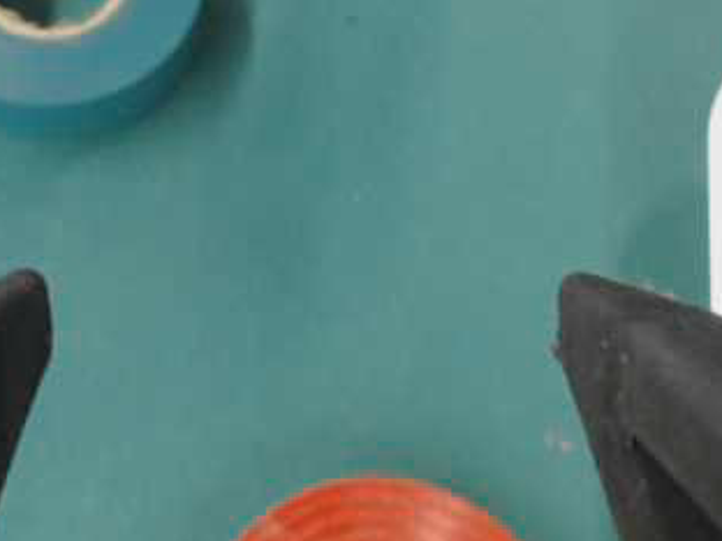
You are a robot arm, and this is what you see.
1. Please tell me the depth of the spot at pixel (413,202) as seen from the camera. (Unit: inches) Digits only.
13.3
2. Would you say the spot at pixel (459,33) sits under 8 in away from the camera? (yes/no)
No.
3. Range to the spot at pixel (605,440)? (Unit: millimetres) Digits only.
141
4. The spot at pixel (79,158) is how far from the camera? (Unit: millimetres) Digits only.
333
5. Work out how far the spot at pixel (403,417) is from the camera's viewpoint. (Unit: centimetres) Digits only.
32.0
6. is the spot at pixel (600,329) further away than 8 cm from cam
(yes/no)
Yes.
